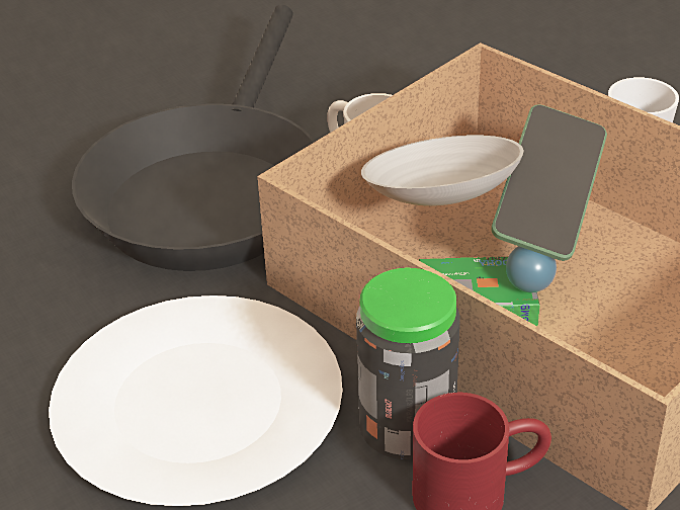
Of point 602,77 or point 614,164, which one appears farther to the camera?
point 602,77

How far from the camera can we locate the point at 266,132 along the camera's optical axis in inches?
49.65

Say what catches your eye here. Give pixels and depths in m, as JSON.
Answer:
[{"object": "pan", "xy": [190, 174], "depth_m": 1.249}, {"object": "jar", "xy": [404, 353], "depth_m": 0.873}, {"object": "phone", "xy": [550, 183], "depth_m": 1.058}, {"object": "bowl", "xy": [443, 169], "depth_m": 1.112}]

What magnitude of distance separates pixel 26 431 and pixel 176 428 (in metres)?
0.120

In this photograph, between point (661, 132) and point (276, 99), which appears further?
point (276, 99)

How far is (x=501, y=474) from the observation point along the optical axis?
87.8 centimetres

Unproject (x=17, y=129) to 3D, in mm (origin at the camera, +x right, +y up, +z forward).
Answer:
(-346, 135, 1332)

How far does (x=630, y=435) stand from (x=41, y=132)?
2.443 ft

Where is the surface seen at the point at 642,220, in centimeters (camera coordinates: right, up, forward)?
(28.6, 3.3, 116.1)

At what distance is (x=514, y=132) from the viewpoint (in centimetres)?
122.6

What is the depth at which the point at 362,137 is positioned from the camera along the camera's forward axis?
1121 mm

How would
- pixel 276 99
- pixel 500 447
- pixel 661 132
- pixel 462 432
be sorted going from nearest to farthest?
pixel 500 447, pixel 462 432, pixel 661 132, pixel 276 99

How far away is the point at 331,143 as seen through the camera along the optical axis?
1.090 m

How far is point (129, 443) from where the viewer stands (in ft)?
3.176

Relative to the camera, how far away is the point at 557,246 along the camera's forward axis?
102.5cm

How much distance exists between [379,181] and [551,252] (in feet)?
0.541

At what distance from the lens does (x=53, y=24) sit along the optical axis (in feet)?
4.959

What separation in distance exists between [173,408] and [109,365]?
7.3cm
